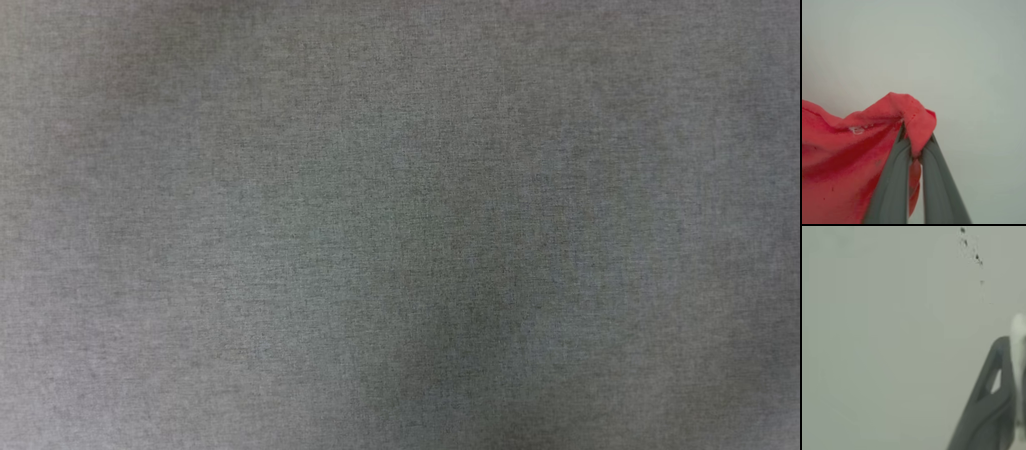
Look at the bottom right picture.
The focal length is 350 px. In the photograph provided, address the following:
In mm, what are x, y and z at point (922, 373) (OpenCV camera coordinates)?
(11, 38, 388)

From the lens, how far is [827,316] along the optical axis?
1.257ft

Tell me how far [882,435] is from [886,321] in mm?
121

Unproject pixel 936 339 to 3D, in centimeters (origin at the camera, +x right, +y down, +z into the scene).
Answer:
(2.4, 0.1, 37.8)

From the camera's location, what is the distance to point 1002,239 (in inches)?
13.18

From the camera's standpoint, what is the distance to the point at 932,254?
0.360 metres

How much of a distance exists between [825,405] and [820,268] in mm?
139

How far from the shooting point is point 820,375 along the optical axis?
1.296 ft

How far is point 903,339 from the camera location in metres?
0.379

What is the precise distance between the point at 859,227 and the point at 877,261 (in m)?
0.041

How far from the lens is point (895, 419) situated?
1.294 feet

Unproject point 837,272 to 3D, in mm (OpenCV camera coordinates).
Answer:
(-72, -66, 384)

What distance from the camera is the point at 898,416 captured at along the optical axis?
0.394m

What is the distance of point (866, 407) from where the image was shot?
397 millimetres

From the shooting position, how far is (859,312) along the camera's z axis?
37.9 centimetres
